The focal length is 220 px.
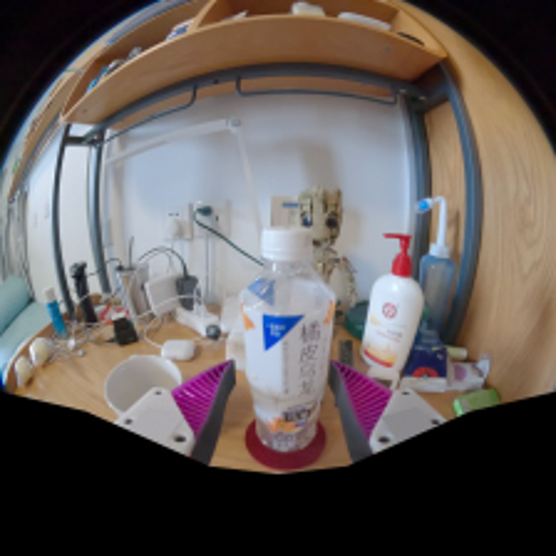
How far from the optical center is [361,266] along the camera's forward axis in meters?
0.473

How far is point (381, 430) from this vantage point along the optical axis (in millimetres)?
62

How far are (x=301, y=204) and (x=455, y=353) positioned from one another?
0.354 metres

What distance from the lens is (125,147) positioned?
0.400 metres

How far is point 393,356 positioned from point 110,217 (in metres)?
0.737

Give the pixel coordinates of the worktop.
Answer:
(88, 393)

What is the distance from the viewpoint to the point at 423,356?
25.6cm

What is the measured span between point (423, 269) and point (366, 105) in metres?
0.398

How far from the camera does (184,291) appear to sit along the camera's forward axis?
39.6 cm

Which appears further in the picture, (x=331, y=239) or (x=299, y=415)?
(x=331, y=239)

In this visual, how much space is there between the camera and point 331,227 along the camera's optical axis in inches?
11.53

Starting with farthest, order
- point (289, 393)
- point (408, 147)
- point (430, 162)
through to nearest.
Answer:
point (408, 147), point (430, 162), point (289, 393)

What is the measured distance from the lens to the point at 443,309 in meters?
0.285

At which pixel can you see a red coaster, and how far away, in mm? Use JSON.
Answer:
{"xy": [284, 460], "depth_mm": 156}

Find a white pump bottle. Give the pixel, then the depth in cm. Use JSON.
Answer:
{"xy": [393, 311], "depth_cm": 24.1}

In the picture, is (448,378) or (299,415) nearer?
(299,415)

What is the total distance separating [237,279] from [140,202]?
0.331 m

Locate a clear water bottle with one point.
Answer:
(286,328)

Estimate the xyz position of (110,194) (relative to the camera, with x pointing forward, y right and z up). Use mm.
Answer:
(445, -490, 237)

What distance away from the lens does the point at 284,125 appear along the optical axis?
0.387 m

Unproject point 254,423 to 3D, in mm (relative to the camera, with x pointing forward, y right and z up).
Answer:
(203, -28, -165)
